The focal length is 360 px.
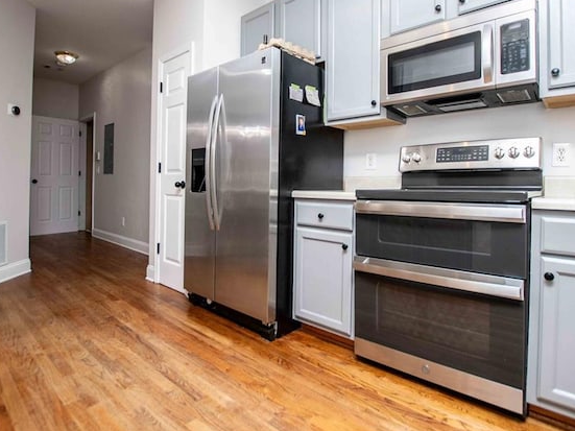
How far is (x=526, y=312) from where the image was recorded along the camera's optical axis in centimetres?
138

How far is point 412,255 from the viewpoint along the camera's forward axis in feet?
5.37

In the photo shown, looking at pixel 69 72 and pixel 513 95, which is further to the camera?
pixel 69 72

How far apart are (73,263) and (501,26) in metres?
4.37

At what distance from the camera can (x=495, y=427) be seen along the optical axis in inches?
54.1

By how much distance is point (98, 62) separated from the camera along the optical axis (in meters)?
5.37

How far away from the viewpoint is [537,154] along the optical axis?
1.73m

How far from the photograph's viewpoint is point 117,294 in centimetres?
296

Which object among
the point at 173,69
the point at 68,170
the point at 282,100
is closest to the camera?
the point at 282,100

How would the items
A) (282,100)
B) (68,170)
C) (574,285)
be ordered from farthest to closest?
(68,170) > (282,100) > (574,285)

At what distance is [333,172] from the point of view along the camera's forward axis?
2482 mm

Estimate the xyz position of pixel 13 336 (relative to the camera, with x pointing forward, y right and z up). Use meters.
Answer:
(2.11, -1.61, -0.71)

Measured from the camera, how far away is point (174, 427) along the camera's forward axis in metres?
1.34

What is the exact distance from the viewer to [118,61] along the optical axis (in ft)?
17.5

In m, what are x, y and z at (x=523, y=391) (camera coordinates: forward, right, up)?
(1.38, 0.90, -0.67)

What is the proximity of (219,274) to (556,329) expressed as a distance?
180 centimetres

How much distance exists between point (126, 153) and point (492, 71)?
473 cm

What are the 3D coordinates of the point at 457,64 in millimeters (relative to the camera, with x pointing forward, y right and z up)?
(1773, 838, 746)

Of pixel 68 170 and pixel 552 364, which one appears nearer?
pixel 552 364

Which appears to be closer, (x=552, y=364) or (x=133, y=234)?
(x=552, y=364)

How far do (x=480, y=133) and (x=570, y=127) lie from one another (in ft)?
1.29

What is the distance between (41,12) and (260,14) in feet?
8.96

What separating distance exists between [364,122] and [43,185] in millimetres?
5986
